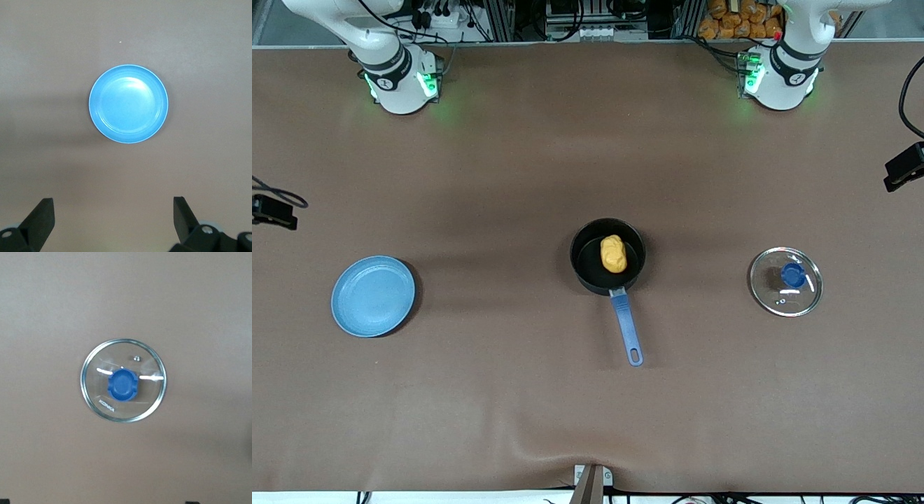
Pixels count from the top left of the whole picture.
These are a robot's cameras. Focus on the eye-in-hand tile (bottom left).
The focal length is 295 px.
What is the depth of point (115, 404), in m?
0.613
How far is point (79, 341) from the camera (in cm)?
58.9
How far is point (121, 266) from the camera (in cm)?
55.9
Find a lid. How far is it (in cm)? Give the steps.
Pixel: (123, 381)
Opposite edges: (80, 380), (165, 380)
Size in pixels = 165 - 80 = 85 px
True size ≈ 17.3 cm
Depth = focal length * true size / size in pixels = 295 * 17.3 / 85 = 60.0 cm
